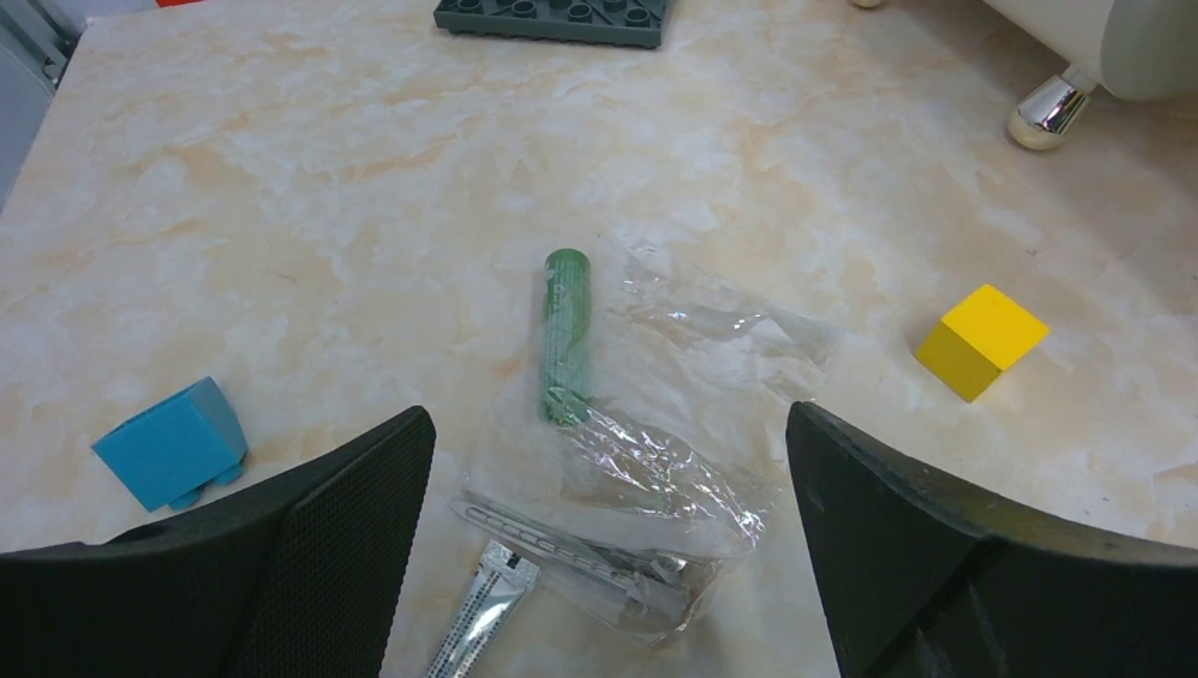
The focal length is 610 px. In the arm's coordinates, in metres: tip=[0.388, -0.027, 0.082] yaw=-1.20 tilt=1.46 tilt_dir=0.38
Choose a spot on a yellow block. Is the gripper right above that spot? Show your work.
Yellow block: pixel (988, 332)
Where the gripper would land: (625, 504)
Error right in the image ≈ 0.121 m
Error up in the image ≈ 0.045 m
Image right, in the arm's axes = (cos(yaw), sin(yaw)) = (cos(-1.20), sin(-1.20)) = (0.362, -0.932)
Image up, in the arm's axes = (-sin(yaw), cos(yaw)) = (0.932, 0.362)
Move = error right * image right + error up * image up = 0.121 * (0.362, -0.932) + 0.045 * (0.932, 0.362) = (0.086, -0.096) m
Target = tip + move = (0.388, -0.027) + (0.086, -0.096) = (0.474, -0.123) m
Distance to move = sqrt(0.086^2 + (-0.096)^2) = 0.129 m
Lined up (within 0.02 m)? 0.129 >= 0.02, so no
